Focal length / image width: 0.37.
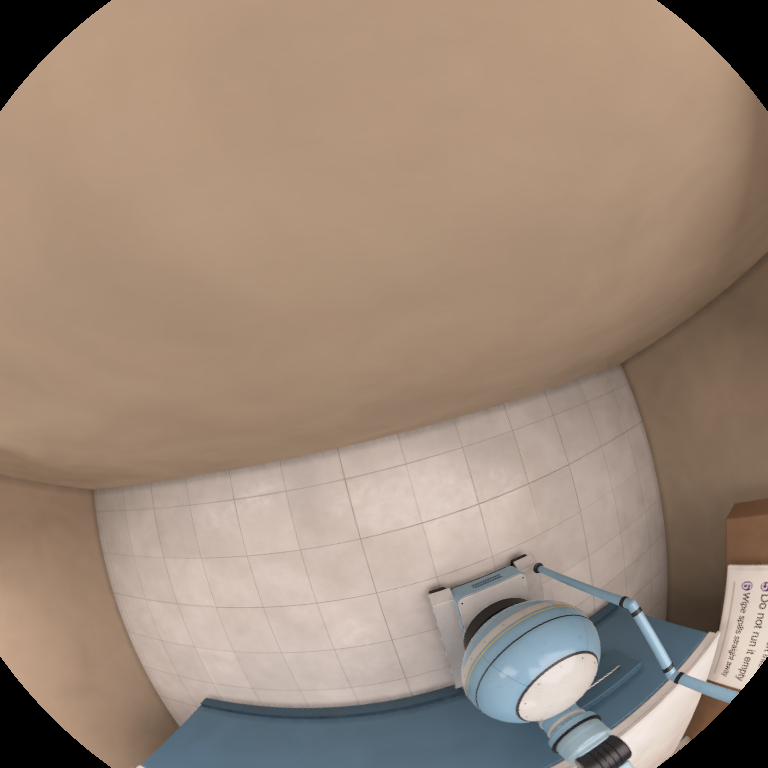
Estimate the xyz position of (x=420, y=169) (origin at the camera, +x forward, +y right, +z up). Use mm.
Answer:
(171, 28, 163)

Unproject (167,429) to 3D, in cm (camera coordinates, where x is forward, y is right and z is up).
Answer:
(52.4, -50.7, -10.6)

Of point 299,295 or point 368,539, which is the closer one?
point 299,295

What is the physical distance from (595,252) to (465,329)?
25.5 centimetres

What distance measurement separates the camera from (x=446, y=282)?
1.063 feet

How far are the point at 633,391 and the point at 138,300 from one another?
7.879 feet

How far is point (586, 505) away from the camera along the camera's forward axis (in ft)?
4.091

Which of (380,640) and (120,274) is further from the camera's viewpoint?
(380,640)

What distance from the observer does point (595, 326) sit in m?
0.625

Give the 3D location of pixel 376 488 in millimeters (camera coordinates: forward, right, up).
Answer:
(1285, -36, -496)

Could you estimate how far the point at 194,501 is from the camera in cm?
120.6

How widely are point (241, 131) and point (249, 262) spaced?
121mm

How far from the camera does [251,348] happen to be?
0.345 metres

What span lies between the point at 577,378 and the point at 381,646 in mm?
1872

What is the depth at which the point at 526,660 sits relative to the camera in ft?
1.558

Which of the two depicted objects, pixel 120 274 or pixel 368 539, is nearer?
pixel 120 274

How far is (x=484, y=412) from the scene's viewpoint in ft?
4.674

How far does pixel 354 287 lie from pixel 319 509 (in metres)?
1.211

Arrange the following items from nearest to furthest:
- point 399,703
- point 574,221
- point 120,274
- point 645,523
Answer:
point 120,274
point 574,221
point 399,703
point 645,523

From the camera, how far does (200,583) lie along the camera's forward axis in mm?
1047

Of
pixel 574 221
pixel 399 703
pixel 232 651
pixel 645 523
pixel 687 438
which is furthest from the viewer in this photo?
pixel 645 523

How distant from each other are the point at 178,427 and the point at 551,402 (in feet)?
5.634

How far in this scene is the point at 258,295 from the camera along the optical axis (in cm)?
25.9
